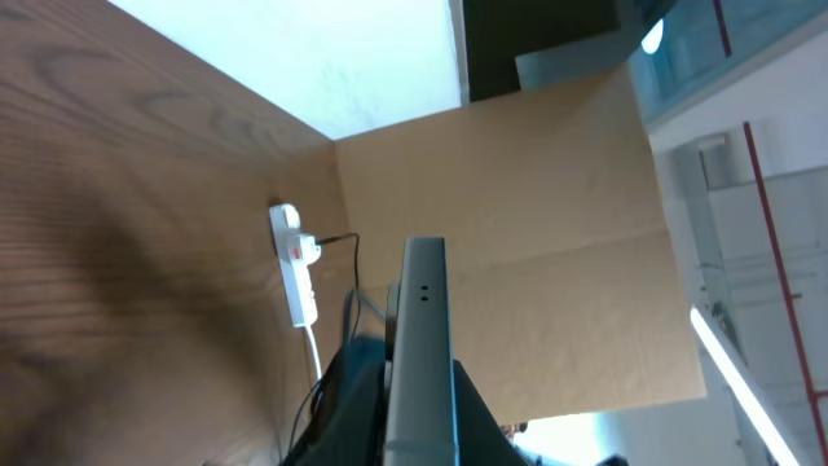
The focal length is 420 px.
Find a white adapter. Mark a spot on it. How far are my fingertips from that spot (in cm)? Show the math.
Where the fingertips would meet: at (412, 382), depth ≈ 9.5 cm
White adapter: at (298, 247), depth ≈ 69.7 cm
Forward = object depth - fingertip depth = 69.7 - 9.5 = 60.2 cm
Right of the fingertips ≈ -19.6 cm
Down from the fingertips ≈ -1.0 cm
Distance = √(forward² + right² + down²) = √(60.2² + (-19.6)² + (-1.0)²) = 63.3 cm
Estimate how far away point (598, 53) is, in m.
1.02
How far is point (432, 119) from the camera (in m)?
1.10
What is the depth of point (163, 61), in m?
0.53
